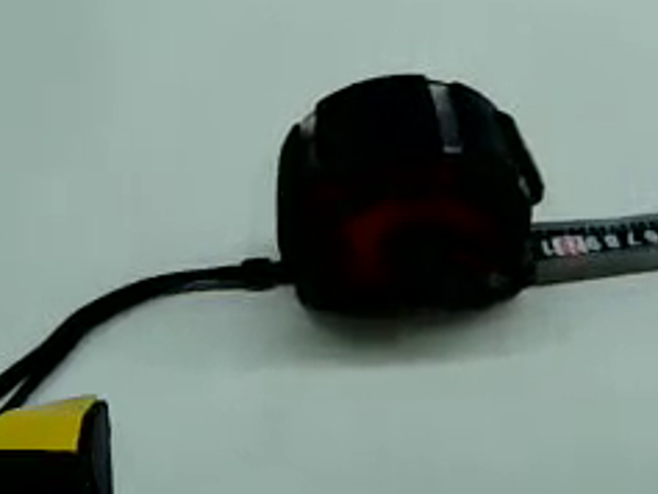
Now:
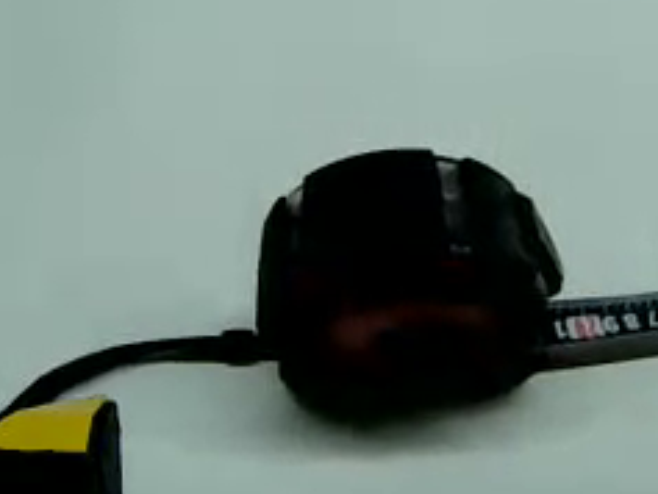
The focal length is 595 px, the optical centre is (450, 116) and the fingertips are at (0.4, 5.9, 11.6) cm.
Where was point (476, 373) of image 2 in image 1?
[470, 280]
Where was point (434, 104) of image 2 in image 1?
[423, 61]
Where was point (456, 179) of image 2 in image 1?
[447, 98]
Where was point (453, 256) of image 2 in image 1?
[446, 158]
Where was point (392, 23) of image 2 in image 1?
out of view
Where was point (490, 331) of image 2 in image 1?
[480, 231]
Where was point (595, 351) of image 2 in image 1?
[579, 267]
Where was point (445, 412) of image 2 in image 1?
[443, 316]
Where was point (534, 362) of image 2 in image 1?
[524, 275]
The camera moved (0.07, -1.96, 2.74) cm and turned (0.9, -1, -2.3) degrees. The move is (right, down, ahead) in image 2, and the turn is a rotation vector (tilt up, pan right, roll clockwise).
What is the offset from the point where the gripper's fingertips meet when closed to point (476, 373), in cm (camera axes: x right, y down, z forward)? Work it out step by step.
In image 1: (470, 280)
Lens distortion: too large to triangulate
Estimated depth ≈ 17.3 cm
Right of the camera ≈ 0.8 cm
Down from the camera ≈ 8.0 cm
From the fingertips = (right, down, depth) - fingertips = (0.8, 8.0, 17.3) - (0.4, 5.9, 11.6) = (0.4, 2.1, 5.7) cm
Between the fingers? no
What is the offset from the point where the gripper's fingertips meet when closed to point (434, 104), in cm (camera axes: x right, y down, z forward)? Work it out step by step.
In image 1: (423, 61)
Lens distortion: small
With the camera's turn undone = (423, 61) rotated by (-0.9, 1, 2.3) degrees = (435, 70)
Disparity in y = 70 - 104 = -34 px
Pixels from centre = 70 - 116 = -46 px
Depth = (focal length · move down - pixels from centre · move ahead) / disparity = (595 · (-1.96) - (-46) · 2.74) / (-34) = (-1166.2 - (-126.04)) / (-34) = -1040.16 / (-34) = 30.6 cm
Right of the camera = (x - centre x) · depth / focal length = (434 - 450) · 30.6 / 595 = -0.8 cm
Down from the camera = (y - centre y) · depth / focal length = (104 - 116) · 30.6 / 595 = -0.6 cm
From the fingertips = (right, down, depth) - fingertips = (-0.8, -0.6, 30.6) - (0.4, 5.9, 11.6) = (-1.2, -6.5, 19.0) cm
Between the fingers? no
